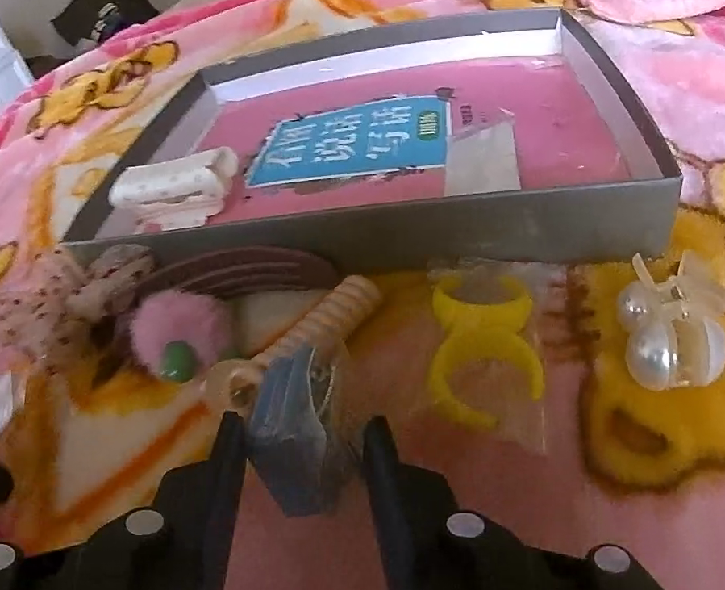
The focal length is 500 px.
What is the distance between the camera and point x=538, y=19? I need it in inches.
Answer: ~12.3 inches
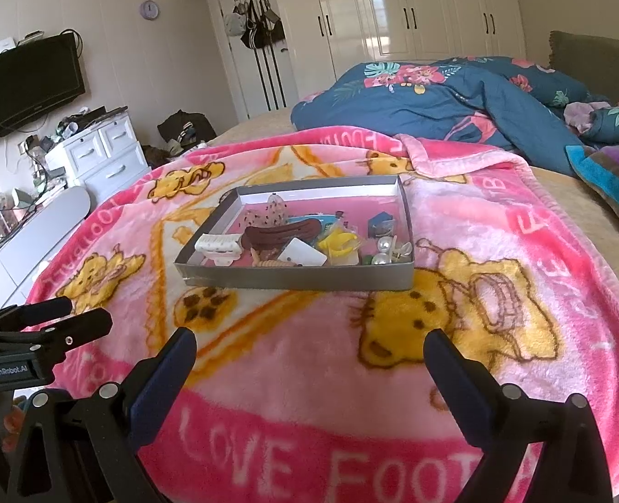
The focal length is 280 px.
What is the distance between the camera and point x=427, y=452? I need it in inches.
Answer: ~6.1 inches
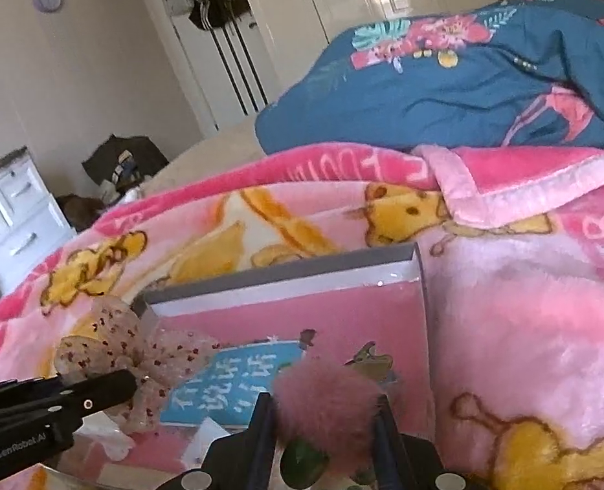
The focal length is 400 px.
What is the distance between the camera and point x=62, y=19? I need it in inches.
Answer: ~76.6 inches
